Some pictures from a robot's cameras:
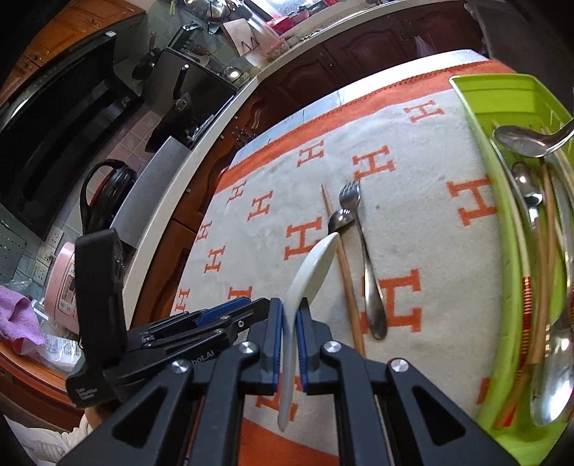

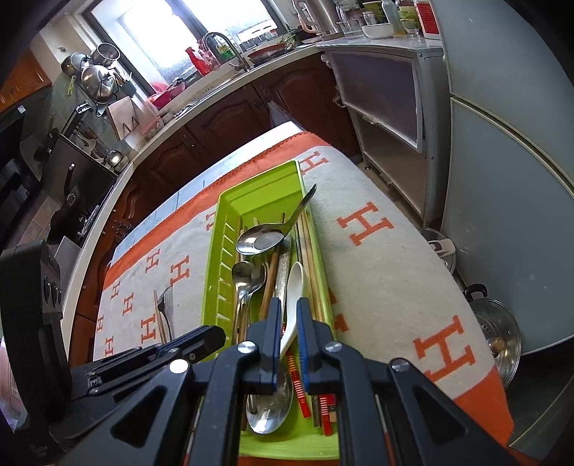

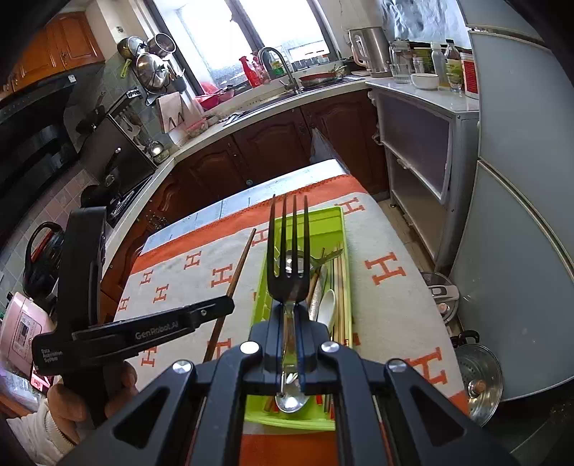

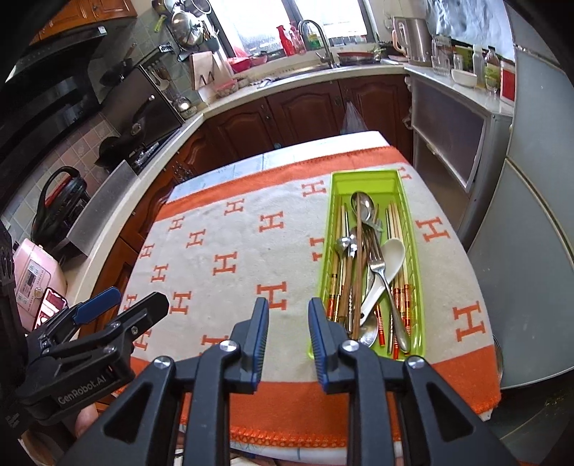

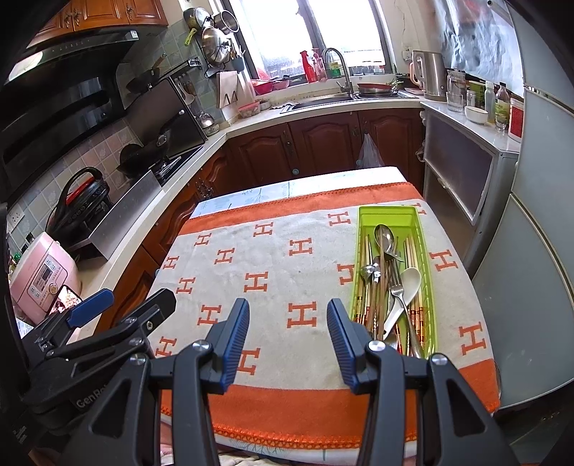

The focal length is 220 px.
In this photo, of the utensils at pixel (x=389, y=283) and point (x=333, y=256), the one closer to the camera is the utensils at pixel (x=389, y=283).
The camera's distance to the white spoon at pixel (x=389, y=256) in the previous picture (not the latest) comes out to 10 in.
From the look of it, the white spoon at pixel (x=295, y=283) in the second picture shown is 8 in from the camera.
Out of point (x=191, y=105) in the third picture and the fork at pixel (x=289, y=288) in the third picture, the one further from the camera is point (x=191, y=105) in the third picture.
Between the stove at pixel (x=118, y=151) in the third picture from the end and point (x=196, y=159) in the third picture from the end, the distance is 19 in.
